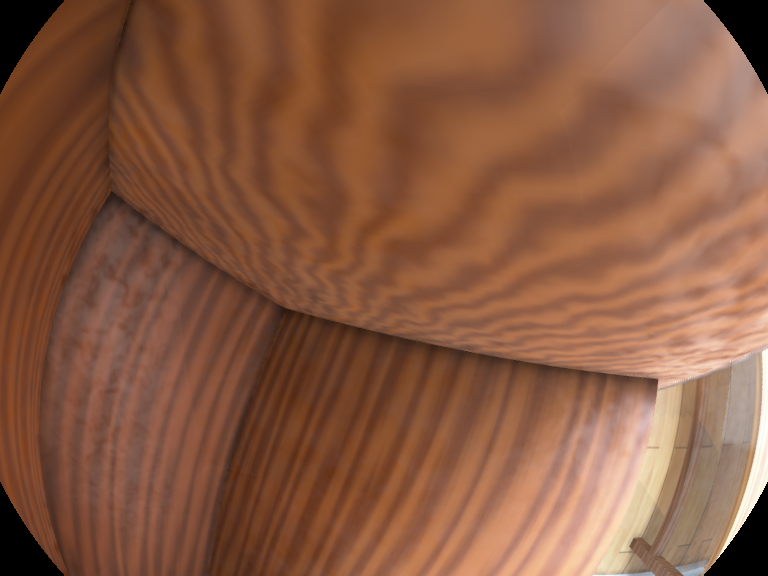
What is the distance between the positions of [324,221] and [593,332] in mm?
207

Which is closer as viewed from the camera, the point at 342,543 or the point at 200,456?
the point at 342,543

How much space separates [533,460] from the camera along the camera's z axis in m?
0.231

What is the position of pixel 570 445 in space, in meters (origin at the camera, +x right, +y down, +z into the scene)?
(0.227, 0.192, 0.217)

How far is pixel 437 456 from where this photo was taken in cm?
28.7

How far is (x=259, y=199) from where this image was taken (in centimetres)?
14.1

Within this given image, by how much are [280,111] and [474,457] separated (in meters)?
0.372

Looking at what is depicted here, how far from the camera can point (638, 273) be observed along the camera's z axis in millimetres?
79

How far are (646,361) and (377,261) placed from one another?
284 mm

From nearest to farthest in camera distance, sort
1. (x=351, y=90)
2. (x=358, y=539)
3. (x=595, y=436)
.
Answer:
(x=351, y=90) → (x=595, y=436) → (x=358, y=539)

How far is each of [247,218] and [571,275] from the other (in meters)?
0.213

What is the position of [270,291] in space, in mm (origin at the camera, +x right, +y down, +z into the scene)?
(-201, 6, 429)

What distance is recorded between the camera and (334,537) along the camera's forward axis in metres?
0.271

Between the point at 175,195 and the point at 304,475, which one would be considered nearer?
the point at 175,195

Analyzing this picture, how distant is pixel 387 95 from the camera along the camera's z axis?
0.200ft

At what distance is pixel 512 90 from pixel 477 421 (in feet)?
1.114

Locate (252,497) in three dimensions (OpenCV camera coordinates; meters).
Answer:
(-0.270, 0.430, 0.360)

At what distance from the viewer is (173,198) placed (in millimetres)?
179

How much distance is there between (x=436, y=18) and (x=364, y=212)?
9.4 cm

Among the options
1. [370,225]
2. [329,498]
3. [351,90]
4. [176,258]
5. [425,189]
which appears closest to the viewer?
[351,90]

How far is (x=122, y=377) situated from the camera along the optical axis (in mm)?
254

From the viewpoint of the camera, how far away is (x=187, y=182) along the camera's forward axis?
14.4 centimetres
